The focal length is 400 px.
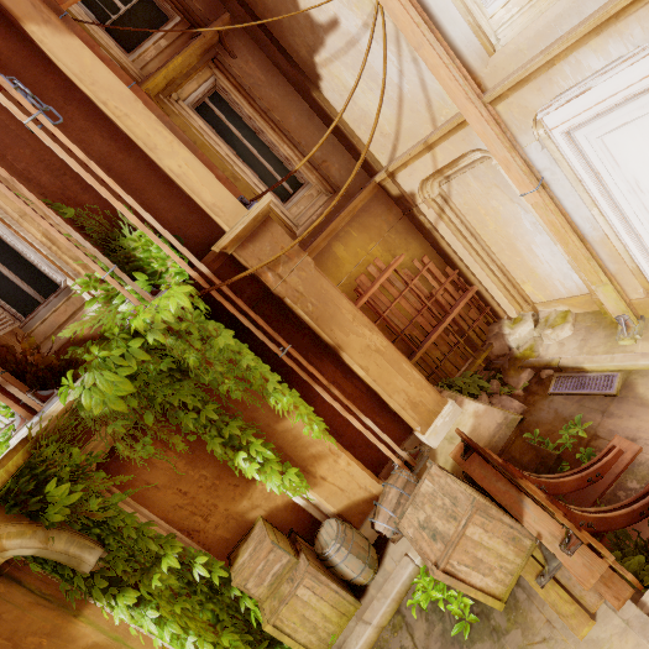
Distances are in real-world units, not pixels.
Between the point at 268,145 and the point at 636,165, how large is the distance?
5.86m

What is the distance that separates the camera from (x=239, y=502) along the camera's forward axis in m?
5.62

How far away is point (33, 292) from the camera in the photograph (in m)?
5.00

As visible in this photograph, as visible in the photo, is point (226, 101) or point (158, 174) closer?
point (158, 174)

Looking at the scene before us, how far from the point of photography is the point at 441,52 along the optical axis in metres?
4.91

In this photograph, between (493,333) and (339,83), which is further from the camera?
(493,333)

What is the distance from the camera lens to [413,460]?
621 centimetres

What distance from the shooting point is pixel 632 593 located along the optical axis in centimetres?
361

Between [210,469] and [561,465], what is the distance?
16.9 ft

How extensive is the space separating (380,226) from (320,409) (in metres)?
3.71

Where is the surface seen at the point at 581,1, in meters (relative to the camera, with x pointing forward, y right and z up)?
(4.17, 2.89, 3.63)

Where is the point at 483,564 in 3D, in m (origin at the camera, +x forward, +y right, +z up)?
(4.17, 1.62, -2.40)

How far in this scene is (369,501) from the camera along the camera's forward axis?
5.94 meters

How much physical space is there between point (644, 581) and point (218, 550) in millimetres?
4807

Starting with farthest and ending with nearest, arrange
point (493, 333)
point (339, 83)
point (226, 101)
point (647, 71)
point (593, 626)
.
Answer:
point (493, 333), point (226, 101), point (339, 83), point (647, 71), point (593, 626)

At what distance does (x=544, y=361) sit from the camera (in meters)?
7.46

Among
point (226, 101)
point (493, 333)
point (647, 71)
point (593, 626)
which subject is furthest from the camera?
point (493, 333)

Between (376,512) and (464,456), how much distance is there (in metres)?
1.45

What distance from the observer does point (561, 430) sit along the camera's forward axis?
643 centimetres

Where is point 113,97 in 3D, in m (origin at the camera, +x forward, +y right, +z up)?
(4.50, -2.49, 2.69)

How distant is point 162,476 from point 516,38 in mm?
7224

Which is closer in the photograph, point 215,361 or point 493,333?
point 215,361

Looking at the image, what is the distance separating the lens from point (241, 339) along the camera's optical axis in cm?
547
